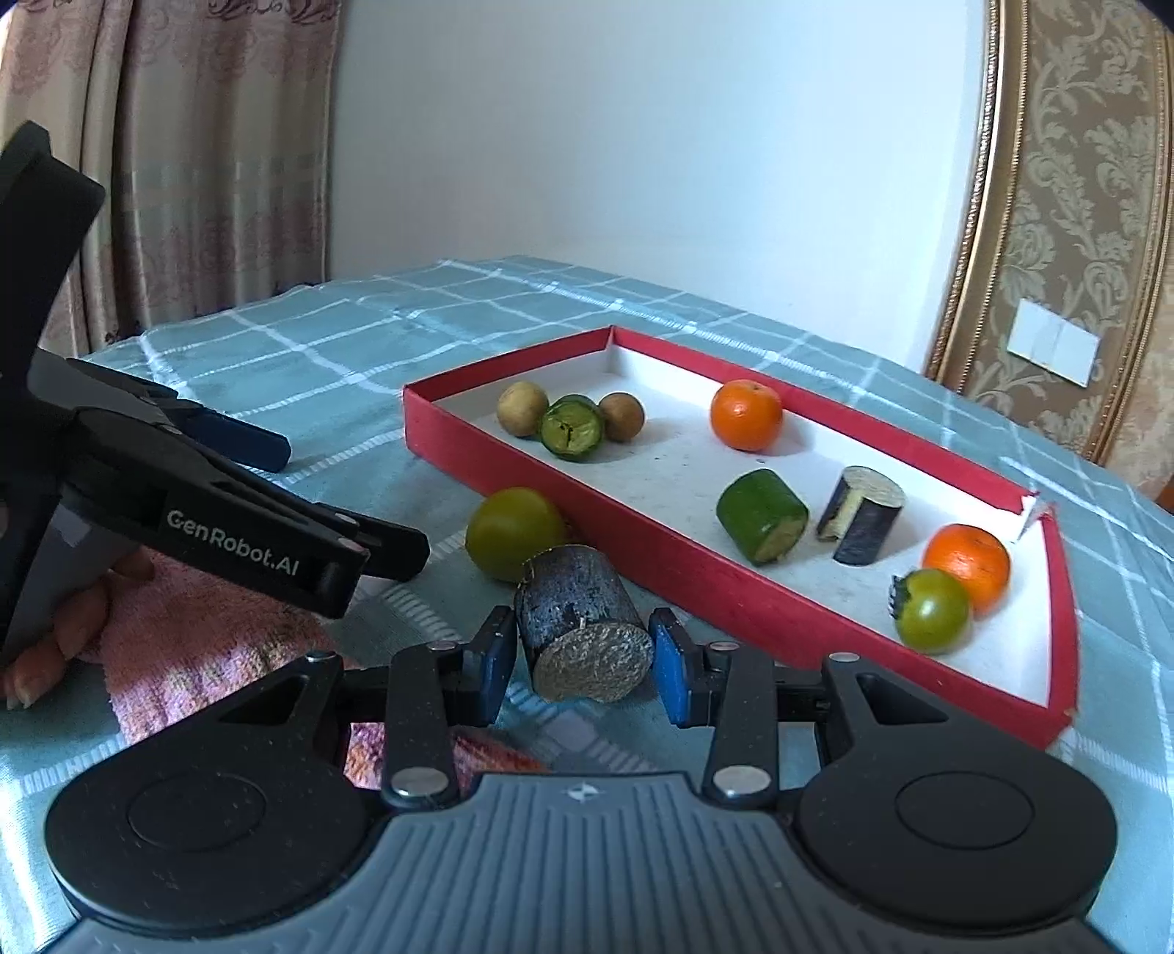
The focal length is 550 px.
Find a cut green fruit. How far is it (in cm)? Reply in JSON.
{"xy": [760, 511], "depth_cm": 21.0}
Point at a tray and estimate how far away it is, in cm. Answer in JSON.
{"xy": [1025, 667], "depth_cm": 17.1}
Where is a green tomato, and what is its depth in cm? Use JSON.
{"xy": [927, 601], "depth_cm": 17.3}
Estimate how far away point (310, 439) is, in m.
0.267
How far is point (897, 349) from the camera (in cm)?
78.2
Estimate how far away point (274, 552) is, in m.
0.108
